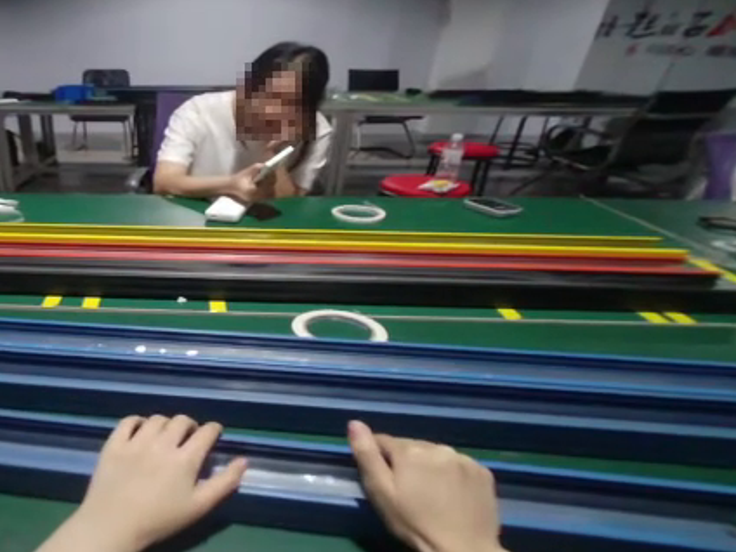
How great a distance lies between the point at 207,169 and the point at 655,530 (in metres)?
1.237

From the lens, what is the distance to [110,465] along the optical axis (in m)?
0.352

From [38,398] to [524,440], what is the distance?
0.427m

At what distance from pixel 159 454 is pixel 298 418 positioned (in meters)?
0.172

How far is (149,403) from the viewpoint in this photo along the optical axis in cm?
49.8

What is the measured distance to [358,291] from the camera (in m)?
0.809

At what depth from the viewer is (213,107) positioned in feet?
4.369

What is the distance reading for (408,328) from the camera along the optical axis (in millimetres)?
757

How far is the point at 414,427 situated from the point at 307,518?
0.154m

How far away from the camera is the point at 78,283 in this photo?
2.314 feet

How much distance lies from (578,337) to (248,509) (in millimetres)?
544

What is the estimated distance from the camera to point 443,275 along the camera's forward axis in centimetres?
88.1

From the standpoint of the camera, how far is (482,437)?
0.534 metres

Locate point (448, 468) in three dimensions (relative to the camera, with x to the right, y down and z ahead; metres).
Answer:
(0.044, 0.161, 0.399)

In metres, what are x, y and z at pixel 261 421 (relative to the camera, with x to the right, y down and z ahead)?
(-0.096, 0.179, 0.519)

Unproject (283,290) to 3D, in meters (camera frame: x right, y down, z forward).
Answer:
(-0.114, 0.027, 0.782)

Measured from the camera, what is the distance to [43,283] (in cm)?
69.2
